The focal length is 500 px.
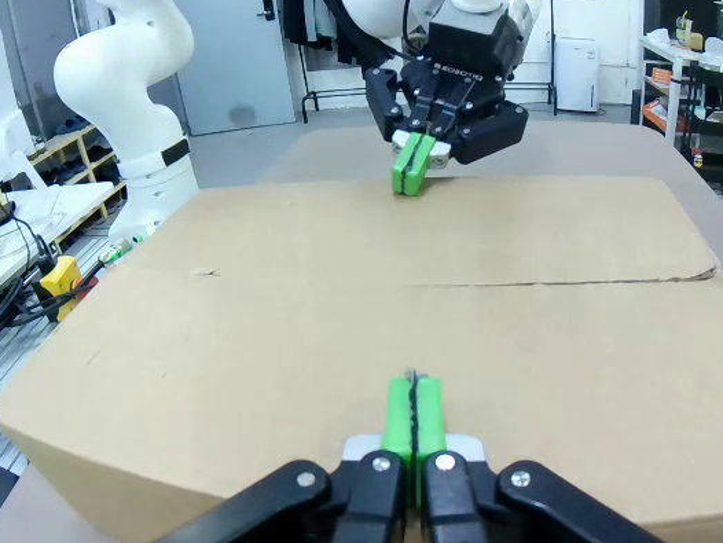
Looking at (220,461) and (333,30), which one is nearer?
(220,461)

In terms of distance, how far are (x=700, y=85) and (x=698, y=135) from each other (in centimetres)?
30.0

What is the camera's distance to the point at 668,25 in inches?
118.69

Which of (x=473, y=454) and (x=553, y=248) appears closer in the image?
(x=473, y=454)

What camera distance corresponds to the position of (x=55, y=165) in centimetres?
265.0

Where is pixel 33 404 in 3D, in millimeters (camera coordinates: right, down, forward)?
(-152, 61, 185)

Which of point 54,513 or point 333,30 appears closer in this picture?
point 54,513

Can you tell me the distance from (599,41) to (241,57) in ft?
9.681

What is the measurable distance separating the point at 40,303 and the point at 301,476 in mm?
748

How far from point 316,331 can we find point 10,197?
123.0 centimetres

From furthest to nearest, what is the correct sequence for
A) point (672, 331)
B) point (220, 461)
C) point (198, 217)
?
point (198, 217) → point (672, 331) → point (220, 461)

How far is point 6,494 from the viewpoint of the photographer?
1.305 ft

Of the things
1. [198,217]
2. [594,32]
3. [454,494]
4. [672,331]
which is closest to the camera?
[454,494]

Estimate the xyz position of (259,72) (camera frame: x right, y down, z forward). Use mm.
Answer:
(-861, -1643, 3771)

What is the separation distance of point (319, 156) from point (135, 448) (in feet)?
1.934

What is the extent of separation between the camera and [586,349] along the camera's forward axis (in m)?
0.176

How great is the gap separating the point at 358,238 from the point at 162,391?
0.136m

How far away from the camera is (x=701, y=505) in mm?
111

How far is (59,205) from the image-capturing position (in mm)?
950

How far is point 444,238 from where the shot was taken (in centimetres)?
26.2

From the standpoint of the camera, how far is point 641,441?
137 mm

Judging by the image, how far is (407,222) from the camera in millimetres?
283

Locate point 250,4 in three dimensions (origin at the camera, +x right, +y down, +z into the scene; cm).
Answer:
(-90.5, -211.7, 344.4)
